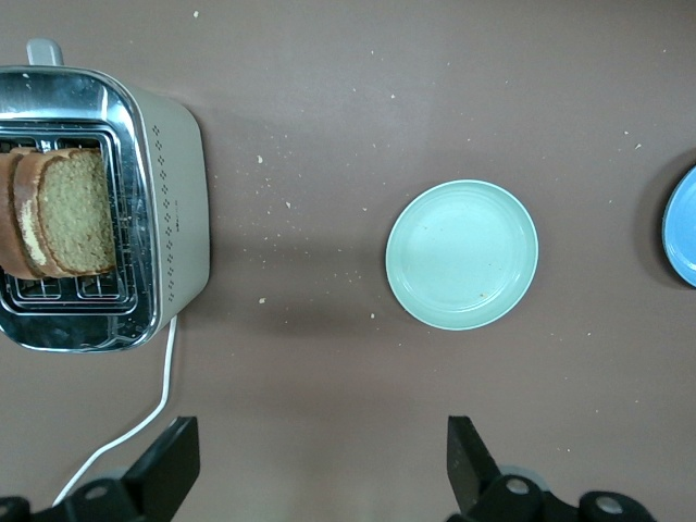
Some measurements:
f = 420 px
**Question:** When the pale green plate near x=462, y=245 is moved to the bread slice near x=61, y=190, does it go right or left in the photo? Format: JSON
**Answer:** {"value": "left"}

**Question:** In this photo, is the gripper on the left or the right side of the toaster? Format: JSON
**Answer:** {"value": "right"}

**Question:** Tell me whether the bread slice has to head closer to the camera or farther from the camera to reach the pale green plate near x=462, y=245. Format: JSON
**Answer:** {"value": "farther"}

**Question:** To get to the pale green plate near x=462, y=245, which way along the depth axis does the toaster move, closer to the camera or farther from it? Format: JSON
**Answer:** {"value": "farther"}

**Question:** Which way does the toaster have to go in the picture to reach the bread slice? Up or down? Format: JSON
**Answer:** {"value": "down"}

